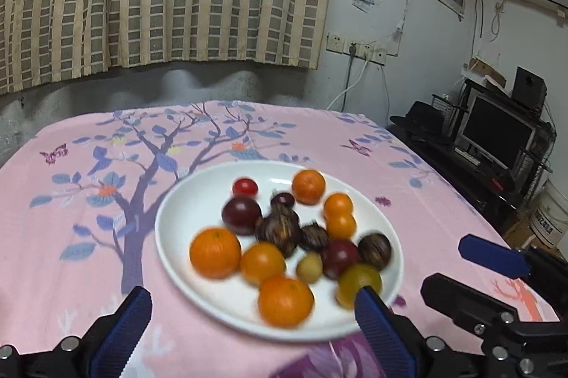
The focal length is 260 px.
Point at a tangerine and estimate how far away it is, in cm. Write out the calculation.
Position in the image: (214, 248)
Edges: (189, 253), (240, 253)
Size in pixels = 240 - 189 = 51 px
Actual size ≈ 4.3 cm
Depth = focal length × actual size / size in pixels = 260 × 4.3 / 51 = 21.9 cm
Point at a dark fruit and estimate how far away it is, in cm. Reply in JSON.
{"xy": [340, 254], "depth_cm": 22.3}
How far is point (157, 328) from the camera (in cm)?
18.8
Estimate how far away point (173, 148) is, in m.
0.41
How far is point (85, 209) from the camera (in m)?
0.28
